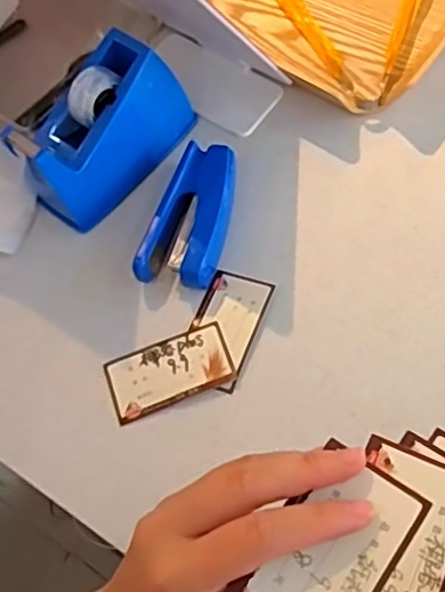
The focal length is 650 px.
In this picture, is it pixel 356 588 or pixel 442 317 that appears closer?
pixel 356 588

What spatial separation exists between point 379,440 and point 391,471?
14 mm

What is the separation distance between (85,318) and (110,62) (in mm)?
193

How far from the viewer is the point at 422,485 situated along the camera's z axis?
255 mm

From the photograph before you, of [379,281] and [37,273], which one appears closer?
[379,281]

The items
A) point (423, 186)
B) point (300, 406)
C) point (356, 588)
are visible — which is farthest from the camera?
point (423, 186)

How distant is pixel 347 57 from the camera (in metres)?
0.560

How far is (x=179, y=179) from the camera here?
512 millimetres

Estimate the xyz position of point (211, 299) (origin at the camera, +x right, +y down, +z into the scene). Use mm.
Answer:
(-7, 3, 495)

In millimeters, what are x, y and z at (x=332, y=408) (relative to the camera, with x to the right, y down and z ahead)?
(78, 80, 448)

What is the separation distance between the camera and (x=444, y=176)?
0.511 m

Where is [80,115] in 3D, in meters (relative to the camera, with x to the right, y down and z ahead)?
(-0.101, -0.130, 0.490)

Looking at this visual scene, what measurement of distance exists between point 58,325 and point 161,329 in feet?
0.266

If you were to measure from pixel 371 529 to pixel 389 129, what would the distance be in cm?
37.7

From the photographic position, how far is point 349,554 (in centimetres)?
24.8

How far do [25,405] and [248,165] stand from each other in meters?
0.254

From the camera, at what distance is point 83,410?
1.558ft

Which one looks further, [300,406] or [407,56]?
[407,56]

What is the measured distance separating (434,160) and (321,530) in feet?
1.198

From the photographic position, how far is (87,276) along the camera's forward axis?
52.4cm

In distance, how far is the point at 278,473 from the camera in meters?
0.256

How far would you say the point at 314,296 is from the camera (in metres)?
0.485

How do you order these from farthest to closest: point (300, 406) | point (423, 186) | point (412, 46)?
point (412, 46)
point (423, 186)
point (300, 406)
